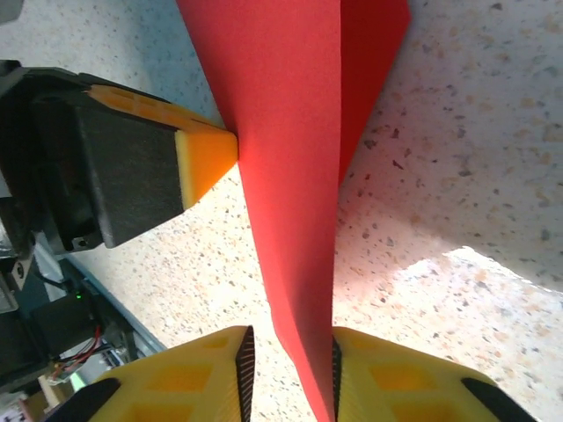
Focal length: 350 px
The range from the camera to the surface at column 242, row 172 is 17 centimeters.
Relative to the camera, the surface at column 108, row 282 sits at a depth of 39 centimeters.
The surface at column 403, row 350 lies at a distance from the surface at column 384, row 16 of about 9 centimeters.
